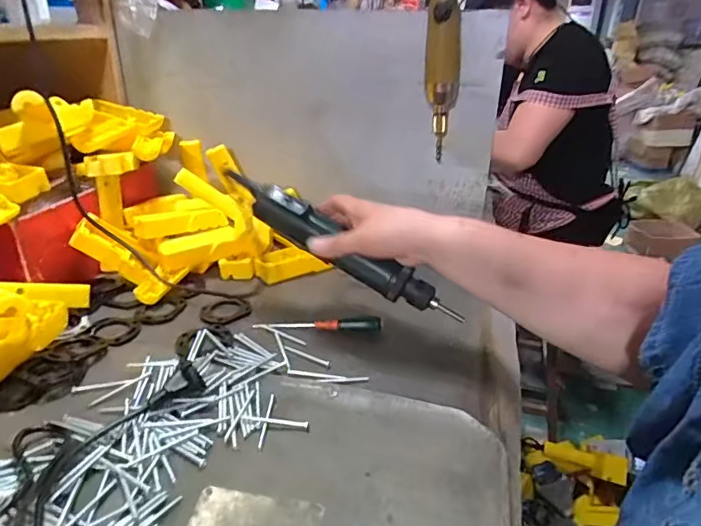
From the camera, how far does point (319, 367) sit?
47.8 cm

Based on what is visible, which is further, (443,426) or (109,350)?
(109,350)

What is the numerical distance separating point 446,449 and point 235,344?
23.8 centimetres

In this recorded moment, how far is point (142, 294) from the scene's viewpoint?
1.907ft

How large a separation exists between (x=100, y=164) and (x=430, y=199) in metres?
0.45

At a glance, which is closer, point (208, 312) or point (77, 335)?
point (77, 335)

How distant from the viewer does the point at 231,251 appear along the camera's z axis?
0.63 metres

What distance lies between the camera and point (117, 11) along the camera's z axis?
0.69 meters

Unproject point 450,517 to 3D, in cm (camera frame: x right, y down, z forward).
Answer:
(6.9, 17.6, 34.3)

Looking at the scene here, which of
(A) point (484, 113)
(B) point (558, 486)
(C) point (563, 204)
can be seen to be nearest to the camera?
(A) point (484, 113)

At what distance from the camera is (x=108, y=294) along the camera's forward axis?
0.60 m

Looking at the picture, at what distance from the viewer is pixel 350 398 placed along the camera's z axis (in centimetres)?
43.4

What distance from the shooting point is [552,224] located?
1218 millimetres

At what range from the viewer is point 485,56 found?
0.60 meters

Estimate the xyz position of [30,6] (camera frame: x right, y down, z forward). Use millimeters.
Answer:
(-394, -316, 587)

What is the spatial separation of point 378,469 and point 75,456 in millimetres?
228

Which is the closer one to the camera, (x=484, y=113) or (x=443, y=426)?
(x=443, y=426)

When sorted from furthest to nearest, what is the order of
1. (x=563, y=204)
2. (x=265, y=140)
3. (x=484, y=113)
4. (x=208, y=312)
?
1. (x=563, y=204)
2. (x=265, y=140)
3. (x=484, y=113)
4. (x=208, y=312)

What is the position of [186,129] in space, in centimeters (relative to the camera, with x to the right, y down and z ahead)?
(-25.5, -20.8, 75.1)

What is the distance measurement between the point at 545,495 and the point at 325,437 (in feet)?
2.80

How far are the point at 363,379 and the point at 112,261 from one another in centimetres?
35.2

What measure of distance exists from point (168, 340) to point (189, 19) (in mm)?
441

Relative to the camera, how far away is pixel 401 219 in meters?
0.45
